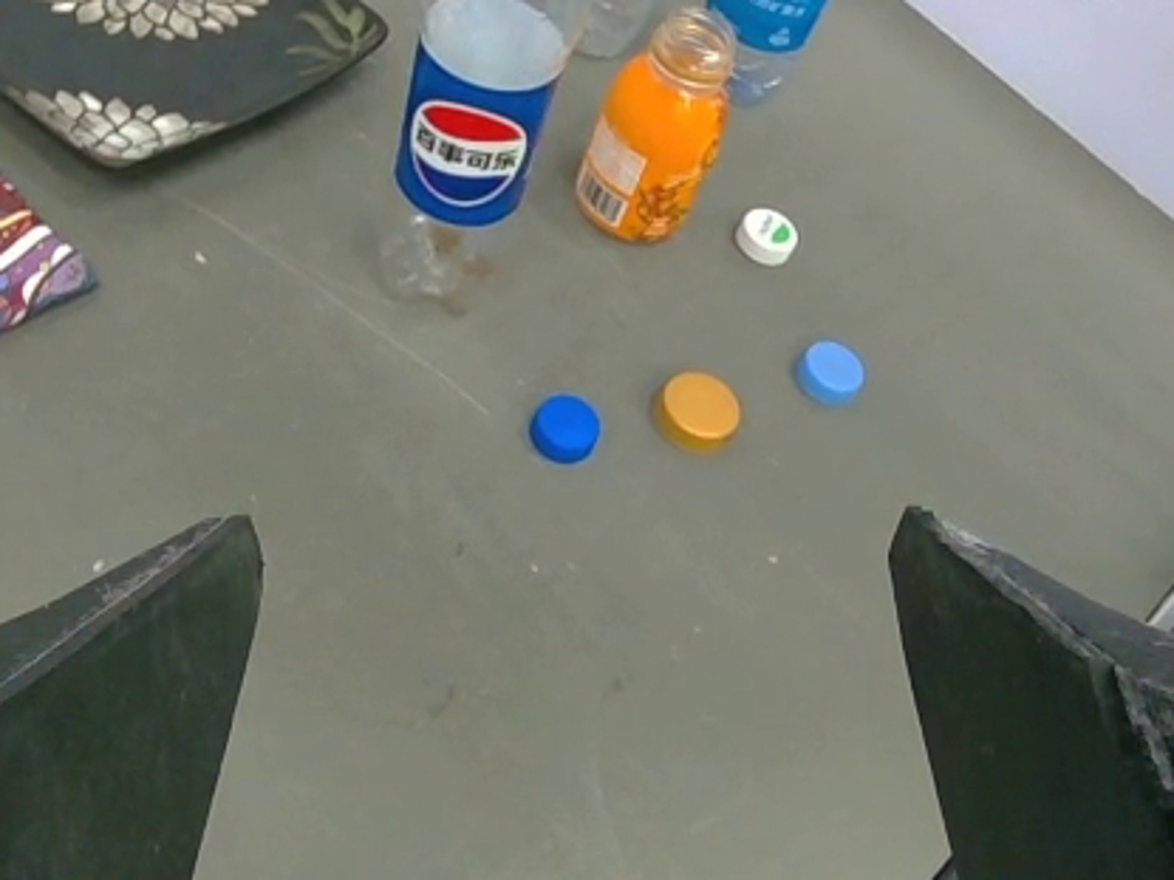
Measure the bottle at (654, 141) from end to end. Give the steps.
Real size ≈ 11.9 cm
Opposite edges: (609, 233), (717, 18)
Size in pixels = sqrt((717 - 609)^2 + (233 - 18)^2) = 241 px
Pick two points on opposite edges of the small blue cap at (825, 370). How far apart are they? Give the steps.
Real size ≈ 3.5 cm
Opposite edges: (801, 359), (862, 389)
Size in pixels = sqrt((862 - 801)^2 + (389 - 359)^2) = 68 px
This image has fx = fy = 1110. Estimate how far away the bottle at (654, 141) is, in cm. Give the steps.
Depth = focal length * real size / size in pixels = 1110 * 11.9 / 241 = 54.8 cm
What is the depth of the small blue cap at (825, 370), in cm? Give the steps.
Depth = focal length * real size / size in pixels = 1110 * 3.5 / 68 = 57.1 cm
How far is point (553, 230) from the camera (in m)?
0.58
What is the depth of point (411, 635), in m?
0.43
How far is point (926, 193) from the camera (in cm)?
69.4
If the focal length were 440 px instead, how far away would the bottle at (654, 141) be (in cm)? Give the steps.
Depth = focal length * real size / size in pixels = 440 * 11.9 / 241 = 21.7 cm
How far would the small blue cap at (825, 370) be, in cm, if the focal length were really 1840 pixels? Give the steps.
Depth = focal length * real size / size in pixels = 1840 * 3.5 / 68 = 94.7 cm
